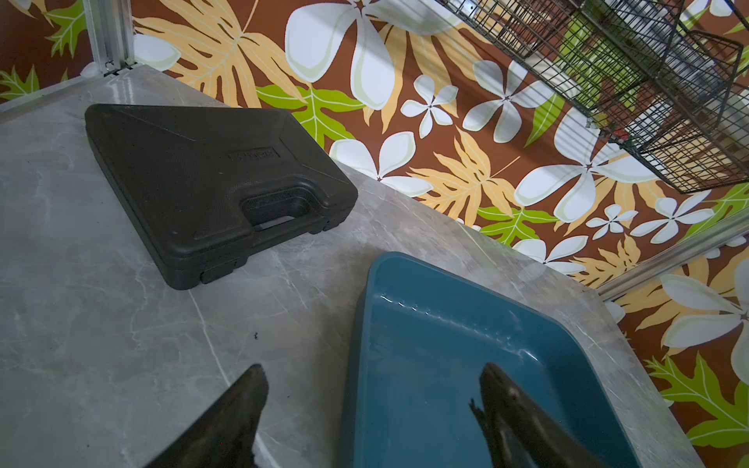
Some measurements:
[request] What's the planar correction from the current tool axis to the large black moulded case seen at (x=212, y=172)?
[reply] Shift it 6.3in left and 0.7in up.
[request] What's the approach-axis offset to the large black moulded case from the fingertips?
[reply] The large black moulded case is 7.8in ahead.
